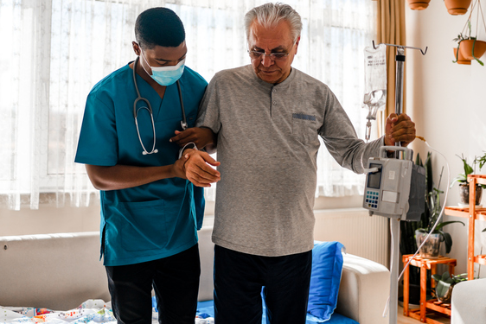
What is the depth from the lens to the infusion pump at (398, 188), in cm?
124.0
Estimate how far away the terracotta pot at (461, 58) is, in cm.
368.2
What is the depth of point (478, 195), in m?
3.518
